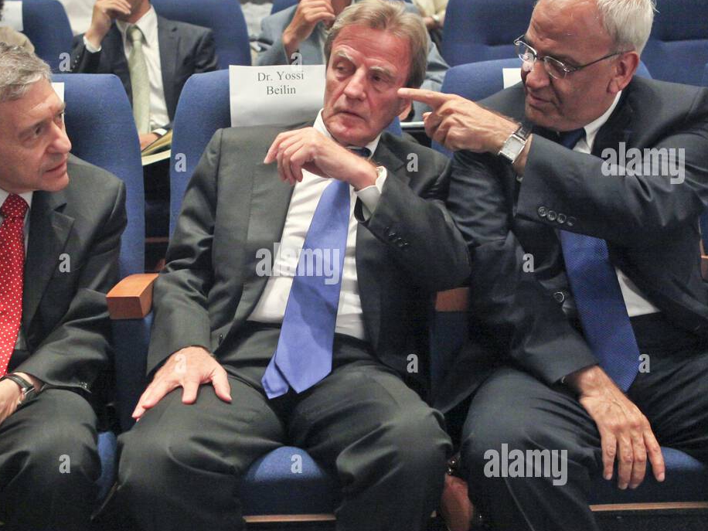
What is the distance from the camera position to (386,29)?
6.04ft

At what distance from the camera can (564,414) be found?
1.59m

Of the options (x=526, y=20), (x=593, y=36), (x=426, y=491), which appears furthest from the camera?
(x=526, y=20)

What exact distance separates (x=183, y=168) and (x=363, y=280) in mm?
538

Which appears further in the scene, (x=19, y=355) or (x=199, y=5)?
(x=199, y=5)

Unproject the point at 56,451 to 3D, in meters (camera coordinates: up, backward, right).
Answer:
(-0.31, -1.46, -0.49)

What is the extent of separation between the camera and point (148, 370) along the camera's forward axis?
1.64m

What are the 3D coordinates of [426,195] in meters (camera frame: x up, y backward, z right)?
(0.14, -1.86, 0.15)

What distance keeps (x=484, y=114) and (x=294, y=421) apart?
672 millimetres

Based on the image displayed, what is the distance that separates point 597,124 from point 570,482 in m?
0.73

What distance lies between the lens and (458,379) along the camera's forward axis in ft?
5.62

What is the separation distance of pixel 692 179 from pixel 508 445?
2.14ft

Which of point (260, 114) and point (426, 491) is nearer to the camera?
point (426, 491)

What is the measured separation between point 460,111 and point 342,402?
59 centimetres

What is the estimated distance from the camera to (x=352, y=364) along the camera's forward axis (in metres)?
1.72

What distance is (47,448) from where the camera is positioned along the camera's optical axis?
146 cm

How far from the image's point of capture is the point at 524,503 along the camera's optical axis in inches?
58.5

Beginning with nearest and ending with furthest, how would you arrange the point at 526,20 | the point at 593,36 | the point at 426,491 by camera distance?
the point at 426,491 → the point at 593,36 → the point at 526,20

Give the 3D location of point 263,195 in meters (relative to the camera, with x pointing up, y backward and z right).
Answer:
(0.14, -1.84, -0.18)

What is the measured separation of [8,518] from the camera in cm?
146

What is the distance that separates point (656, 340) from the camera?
5.82 ft

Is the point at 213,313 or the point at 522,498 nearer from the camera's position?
the point at 522,498

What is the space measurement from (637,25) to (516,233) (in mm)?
448
